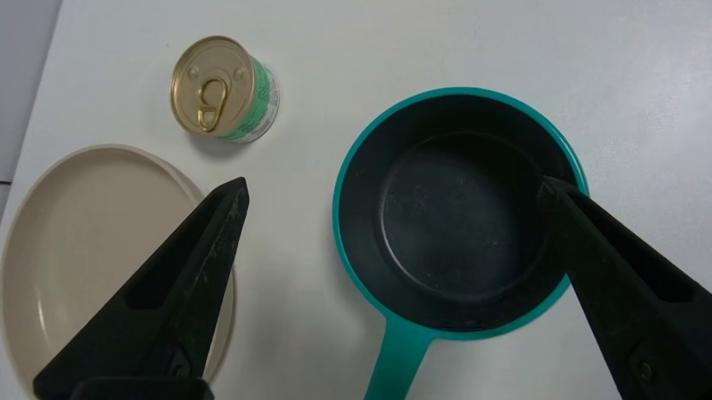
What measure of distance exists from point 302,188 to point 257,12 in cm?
13.9

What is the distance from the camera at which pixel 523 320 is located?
0.165 meters

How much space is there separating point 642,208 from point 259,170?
240 millimetres

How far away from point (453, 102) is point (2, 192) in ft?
1.361

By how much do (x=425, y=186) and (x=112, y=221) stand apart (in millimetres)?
257

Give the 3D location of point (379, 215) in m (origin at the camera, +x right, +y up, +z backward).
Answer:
(0.014, -0.009, -0.242)

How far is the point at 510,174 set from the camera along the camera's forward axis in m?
0.224

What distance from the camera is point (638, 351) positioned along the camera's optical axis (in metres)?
0.078

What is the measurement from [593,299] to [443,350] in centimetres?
16.0

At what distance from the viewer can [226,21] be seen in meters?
0.303

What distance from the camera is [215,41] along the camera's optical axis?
26.3 cm

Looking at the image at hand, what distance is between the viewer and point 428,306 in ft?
0.699

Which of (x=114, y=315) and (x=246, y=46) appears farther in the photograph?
(x=246, y=46)

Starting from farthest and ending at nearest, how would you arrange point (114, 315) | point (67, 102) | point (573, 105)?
point (67, 102) → point (573, 105) → point (114, 315)

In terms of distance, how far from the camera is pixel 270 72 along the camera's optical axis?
0.929 ft

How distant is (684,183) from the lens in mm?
212

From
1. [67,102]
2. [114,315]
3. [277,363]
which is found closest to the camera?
[114,315]

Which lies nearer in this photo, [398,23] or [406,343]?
[406,343]

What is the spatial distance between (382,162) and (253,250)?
119 millimetres

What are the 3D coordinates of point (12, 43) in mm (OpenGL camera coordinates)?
(-295, 135, -339)

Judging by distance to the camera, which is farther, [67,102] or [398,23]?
[67,102]

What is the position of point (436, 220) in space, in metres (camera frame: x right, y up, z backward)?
(0.049, -0.012, -0.238)

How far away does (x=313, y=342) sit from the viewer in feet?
0.875
